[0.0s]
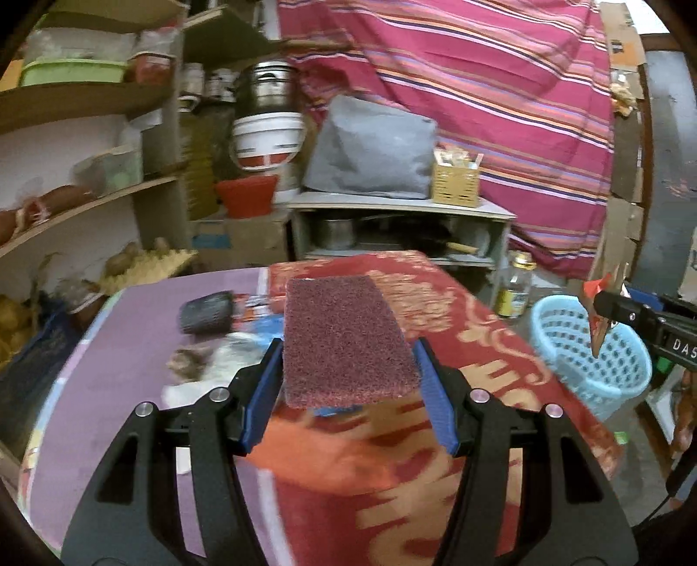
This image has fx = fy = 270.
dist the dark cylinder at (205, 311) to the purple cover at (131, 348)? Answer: 152 mm
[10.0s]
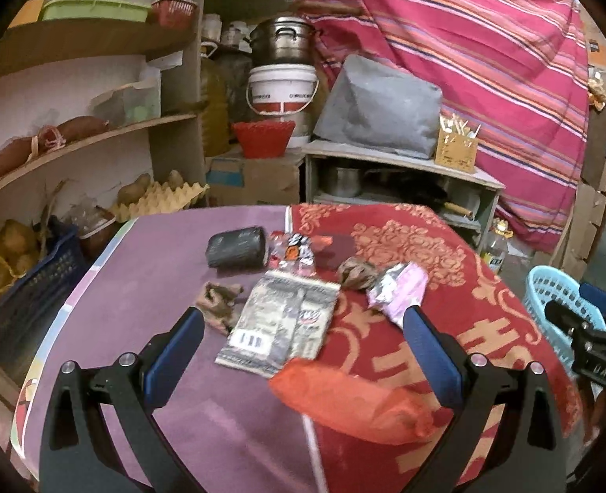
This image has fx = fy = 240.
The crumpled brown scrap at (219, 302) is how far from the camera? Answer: 240 mm
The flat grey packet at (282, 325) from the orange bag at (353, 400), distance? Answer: 100 mm
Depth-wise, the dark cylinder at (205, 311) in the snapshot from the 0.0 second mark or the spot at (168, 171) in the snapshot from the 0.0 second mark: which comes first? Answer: the dark cylinder at (205, 311) in the snapshot from the 0.0 second mark
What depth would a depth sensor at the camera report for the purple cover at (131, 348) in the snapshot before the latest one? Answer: 300 mm
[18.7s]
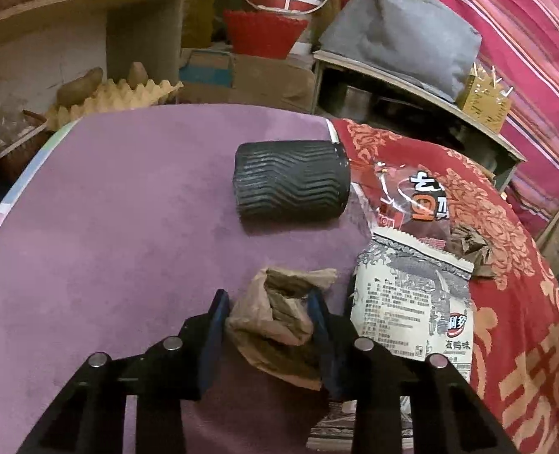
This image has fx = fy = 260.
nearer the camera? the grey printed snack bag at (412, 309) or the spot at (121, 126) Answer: the grey printed snack bag at (412, 309)
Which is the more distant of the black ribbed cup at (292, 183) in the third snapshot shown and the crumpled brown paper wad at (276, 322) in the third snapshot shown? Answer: the black ribbed cup
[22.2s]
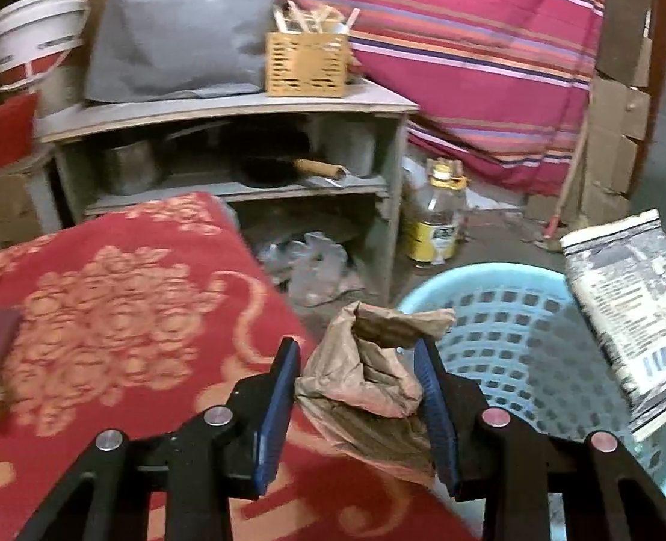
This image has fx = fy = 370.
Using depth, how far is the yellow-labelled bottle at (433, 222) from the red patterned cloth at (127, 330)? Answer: 948 mm
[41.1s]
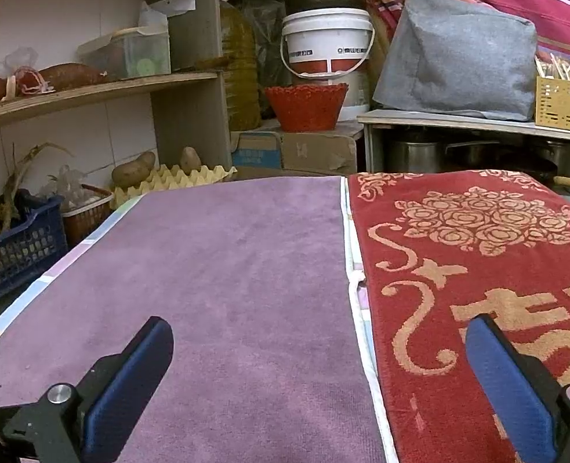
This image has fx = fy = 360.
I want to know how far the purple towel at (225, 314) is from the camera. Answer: 283 mm
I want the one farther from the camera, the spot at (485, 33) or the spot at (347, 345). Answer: the spot at (485, 33)
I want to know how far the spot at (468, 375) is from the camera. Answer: 190 mm
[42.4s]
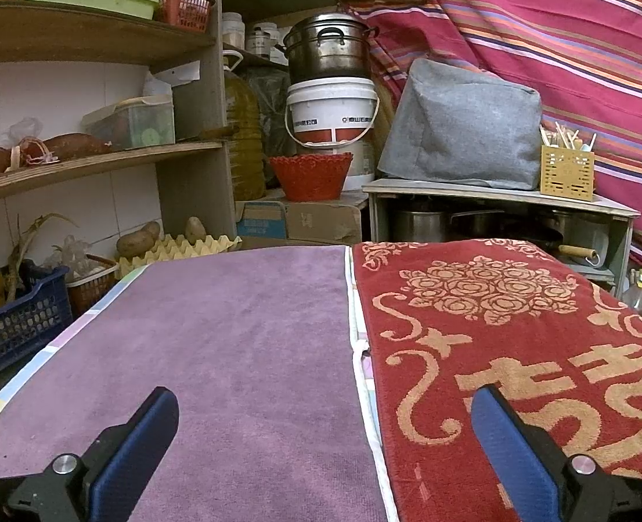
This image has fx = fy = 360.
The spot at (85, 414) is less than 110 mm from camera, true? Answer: no
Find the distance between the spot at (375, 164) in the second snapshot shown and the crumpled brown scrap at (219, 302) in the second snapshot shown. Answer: 899 mm
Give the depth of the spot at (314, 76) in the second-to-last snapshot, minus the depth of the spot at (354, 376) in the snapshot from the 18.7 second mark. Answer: 979 mm
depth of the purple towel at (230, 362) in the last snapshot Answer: 302 mm
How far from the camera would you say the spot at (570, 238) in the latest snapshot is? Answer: 892 mm
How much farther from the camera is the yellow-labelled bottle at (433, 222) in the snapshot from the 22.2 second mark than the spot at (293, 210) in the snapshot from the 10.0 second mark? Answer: 587 mm
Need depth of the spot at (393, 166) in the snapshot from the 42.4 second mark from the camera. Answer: 1111 mm
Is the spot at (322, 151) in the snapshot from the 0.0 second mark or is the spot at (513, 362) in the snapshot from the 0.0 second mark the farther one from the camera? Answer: the spot at (322, 151) in the snapshot from the 0.0 second mark
